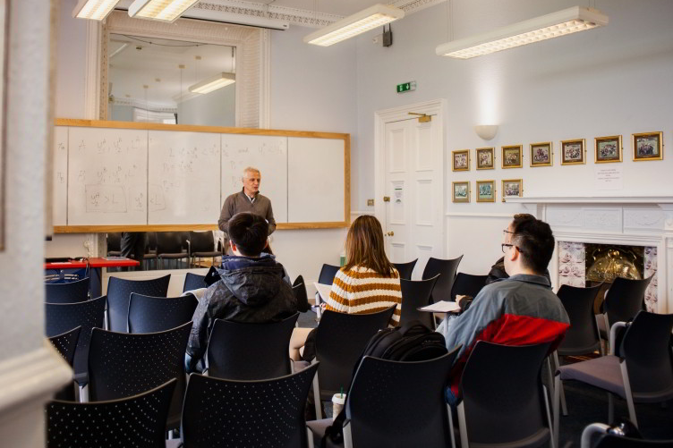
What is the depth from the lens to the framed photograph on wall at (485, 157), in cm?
671.1
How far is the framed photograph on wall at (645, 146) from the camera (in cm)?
522.3
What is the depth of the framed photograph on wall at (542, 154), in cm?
609.8
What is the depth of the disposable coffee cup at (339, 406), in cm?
232.8
